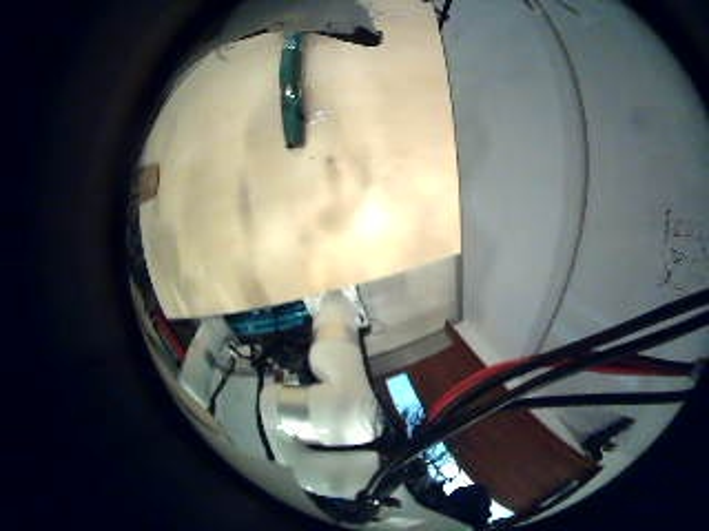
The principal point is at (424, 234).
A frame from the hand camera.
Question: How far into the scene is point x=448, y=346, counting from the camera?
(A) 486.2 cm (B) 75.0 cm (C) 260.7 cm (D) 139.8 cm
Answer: D

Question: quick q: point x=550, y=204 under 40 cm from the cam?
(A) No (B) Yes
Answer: A

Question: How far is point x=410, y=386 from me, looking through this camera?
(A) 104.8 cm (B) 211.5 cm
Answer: A

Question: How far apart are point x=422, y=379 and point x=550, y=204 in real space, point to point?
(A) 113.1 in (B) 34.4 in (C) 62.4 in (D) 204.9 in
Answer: C

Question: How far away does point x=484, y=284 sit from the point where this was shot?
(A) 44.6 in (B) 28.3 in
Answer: A

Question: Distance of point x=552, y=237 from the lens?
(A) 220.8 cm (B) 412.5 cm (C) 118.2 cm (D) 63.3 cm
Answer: D

